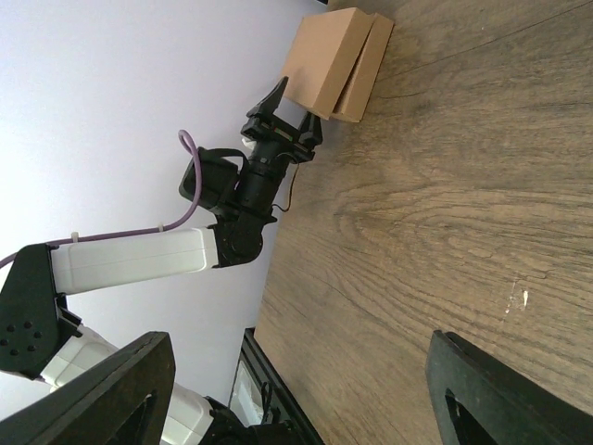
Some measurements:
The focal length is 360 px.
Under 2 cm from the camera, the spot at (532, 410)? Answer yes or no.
no
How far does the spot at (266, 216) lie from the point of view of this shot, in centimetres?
50.7 cm
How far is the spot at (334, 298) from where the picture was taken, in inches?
19.2 in
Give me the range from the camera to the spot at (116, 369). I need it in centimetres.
7.3 cm
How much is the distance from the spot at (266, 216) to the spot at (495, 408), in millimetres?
447 mm
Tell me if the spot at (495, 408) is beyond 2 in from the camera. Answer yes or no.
yes
